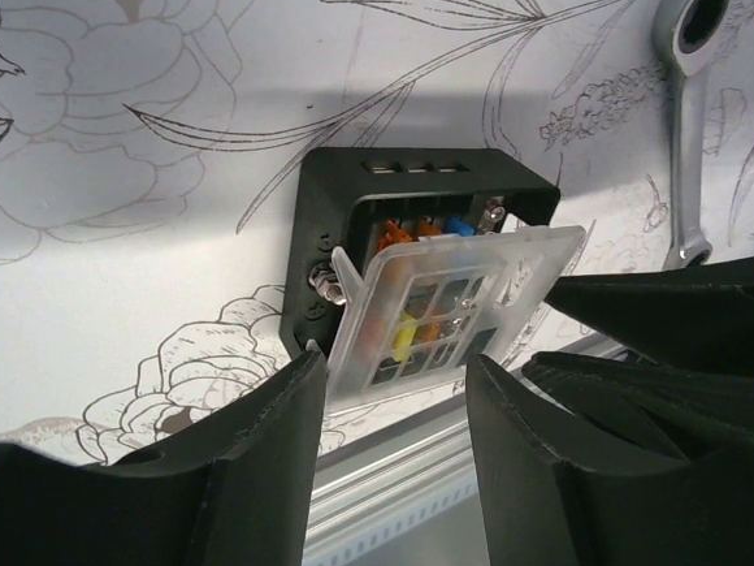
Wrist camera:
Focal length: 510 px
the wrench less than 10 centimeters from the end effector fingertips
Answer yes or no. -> No
